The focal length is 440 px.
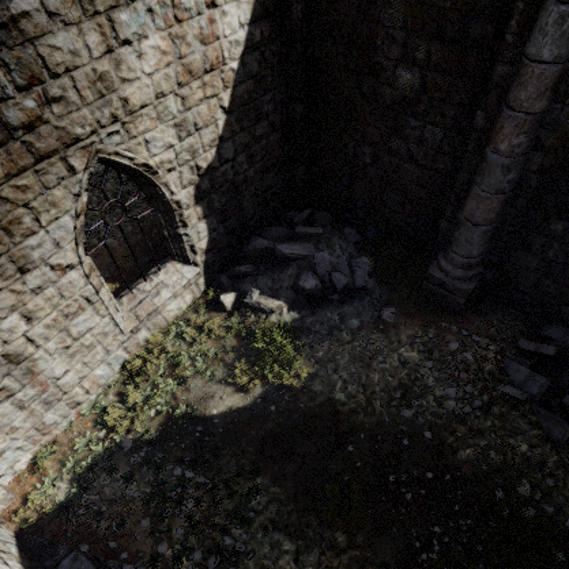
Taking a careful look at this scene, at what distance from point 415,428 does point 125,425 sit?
5.31m

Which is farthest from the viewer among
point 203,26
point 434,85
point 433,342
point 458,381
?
point 433,342

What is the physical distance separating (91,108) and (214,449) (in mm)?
5561

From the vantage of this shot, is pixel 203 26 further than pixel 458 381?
No

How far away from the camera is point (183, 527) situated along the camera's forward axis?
6.88 meters

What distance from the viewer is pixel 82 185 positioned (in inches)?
262

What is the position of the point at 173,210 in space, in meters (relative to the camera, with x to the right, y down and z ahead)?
(-1.95, -1.26, 8.36)

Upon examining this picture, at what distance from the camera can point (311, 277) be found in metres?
9.25

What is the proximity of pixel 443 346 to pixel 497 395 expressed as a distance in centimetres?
143

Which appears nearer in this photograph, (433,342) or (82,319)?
(82,319)

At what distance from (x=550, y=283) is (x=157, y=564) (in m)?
8.60

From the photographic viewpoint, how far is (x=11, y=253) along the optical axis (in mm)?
6252

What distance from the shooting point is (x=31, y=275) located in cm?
662

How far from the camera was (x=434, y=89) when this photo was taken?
7616 mm

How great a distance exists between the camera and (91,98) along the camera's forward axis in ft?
20.4

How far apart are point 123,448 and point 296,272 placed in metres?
4.83

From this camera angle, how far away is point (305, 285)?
9.10 metres

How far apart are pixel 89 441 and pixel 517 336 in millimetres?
8639

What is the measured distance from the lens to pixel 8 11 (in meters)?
5.18

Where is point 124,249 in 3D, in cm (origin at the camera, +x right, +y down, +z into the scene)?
(-375, -73, 1103)

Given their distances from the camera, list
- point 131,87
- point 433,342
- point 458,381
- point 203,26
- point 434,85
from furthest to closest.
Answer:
point 433,342 > point 458,381 > point 434,85 > point 203,26 > point 131,87

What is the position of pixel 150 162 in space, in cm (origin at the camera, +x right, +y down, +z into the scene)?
(-208, -186, 749)

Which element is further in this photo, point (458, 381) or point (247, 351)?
point (247, 351)
